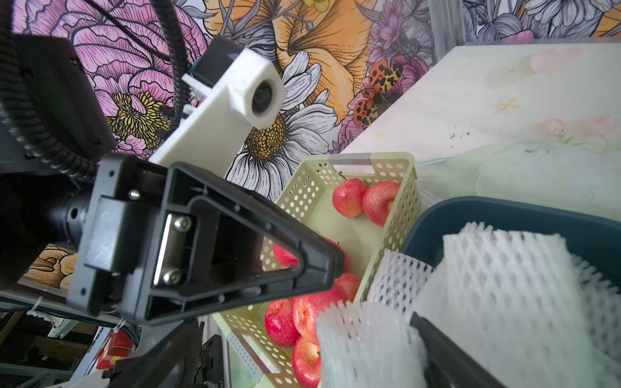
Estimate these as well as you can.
For this image, determine the depth of point (492, 259). -> Around 0.119m
For this image, determine the depth of point (548, 78). -> Around 0.312m
For this image, determine the depth of point (49, 74). -> Around 0.113m
For this image, determine the depth of point (477, 114). -> Around 0.345m
For this image, determine the depth of point (487, 177). -> Around 0.285m
For this image, determine the depth of point (292, 110). -> Around 0.465m
Give me the depth of point (528, 316). -> Around 0.099m
Now find how far point (548, 78) is from point (528, 316). -> Around 0.391m
